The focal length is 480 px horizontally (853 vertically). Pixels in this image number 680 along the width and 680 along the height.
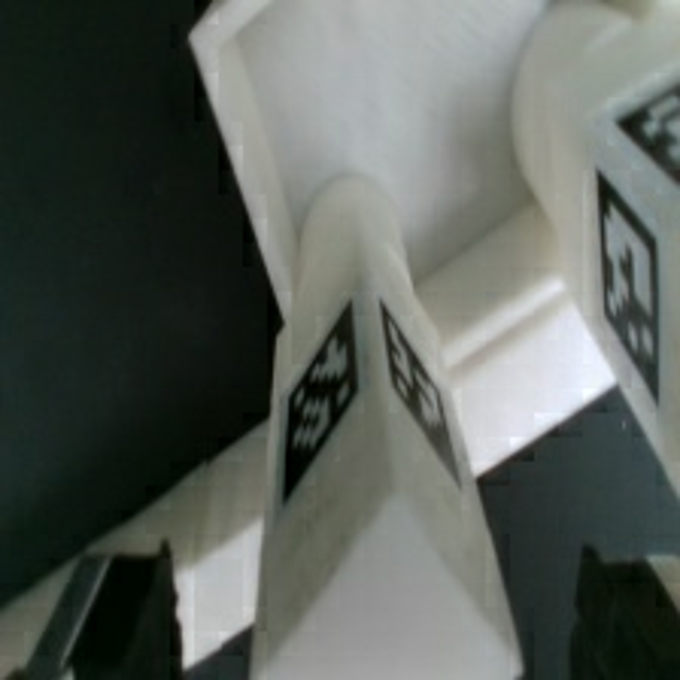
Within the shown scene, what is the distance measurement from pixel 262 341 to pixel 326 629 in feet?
0.303

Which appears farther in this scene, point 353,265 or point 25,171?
point 25,171

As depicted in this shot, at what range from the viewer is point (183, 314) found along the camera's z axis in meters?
0.152

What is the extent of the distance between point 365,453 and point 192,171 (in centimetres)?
9.0

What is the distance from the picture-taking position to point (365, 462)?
0.239ft

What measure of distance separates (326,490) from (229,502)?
0.084 metres

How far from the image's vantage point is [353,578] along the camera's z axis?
0.068 metres

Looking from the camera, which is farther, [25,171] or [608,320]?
[25,171]

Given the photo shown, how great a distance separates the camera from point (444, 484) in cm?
8.2

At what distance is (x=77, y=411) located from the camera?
0.160m

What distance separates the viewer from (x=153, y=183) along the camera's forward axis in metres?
0.140

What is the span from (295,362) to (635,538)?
0.512ft

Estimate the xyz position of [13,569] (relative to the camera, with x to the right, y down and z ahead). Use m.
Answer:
(-0.122, 0.049, 0.177)

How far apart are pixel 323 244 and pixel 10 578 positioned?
0.145 m

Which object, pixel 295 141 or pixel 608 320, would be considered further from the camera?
pixel 295 141

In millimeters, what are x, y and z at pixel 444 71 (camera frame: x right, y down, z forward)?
(28, -42, 137)

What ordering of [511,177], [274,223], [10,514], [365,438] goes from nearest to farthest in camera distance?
[365,438] → [274,223] → [511,177] → [10,514]

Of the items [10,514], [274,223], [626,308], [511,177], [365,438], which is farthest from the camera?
[10,514]

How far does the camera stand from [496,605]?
0.255 ft

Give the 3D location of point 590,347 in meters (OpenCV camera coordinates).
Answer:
(0.068, 0.002, 0.133)

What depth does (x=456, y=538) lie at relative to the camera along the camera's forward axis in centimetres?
7.6

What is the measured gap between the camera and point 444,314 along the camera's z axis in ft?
0.464
